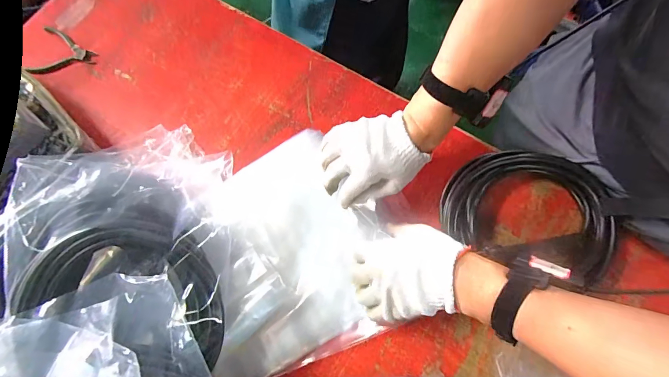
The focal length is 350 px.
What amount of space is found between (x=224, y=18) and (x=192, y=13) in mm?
64

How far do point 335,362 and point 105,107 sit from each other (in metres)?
0.576

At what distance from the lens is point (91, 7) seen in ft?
2.180

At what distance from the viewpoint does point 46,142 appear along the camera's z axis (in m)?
0.534

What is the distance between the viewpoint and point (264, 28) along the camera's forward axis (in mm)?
634

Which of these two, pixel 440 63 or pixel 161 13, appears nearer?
pixel 440 63

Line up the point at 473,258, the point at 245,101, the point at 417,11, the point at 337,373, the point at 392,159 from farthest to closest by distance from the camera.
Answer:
the point at 417,11, the point at 245,101, the point at 337,373, the point at 392,159, the point at 473,258

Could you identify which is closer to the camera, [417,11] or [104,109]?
[104,109]

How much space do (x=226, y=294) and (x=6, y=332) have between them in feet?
0.748

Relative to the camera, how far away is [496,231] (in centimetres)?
53.7

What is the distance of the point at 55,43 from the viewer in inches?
25.17

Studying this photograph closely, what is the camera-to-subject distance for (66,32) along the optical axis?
643 millimetres

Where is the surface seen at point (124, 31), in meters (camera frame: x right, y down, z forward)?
(-0.393, -0.293, 0.650)

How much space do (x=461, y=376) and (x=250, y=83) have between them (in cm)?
57.4

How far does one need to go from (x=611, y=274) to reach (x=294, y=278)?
1.567ft

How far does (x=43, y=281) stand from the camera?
1.245 feet

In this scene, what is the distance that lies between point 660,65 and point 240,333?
54.2cm

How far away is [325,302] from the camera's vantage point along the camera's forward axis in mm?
515

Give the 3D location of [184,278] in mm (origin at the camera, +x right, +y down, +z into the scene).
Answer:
(-186, 112, 431)

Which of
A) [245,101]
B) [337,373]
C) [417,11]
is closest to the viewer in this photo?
[337,373]

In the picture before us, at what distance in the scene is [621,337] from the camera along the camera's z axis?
28.9cm

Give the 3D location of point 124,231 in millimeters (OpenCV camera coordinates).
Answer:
(-245, 50, 406)

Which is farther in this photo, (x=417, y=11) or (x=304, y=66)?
(x=417, y=11)
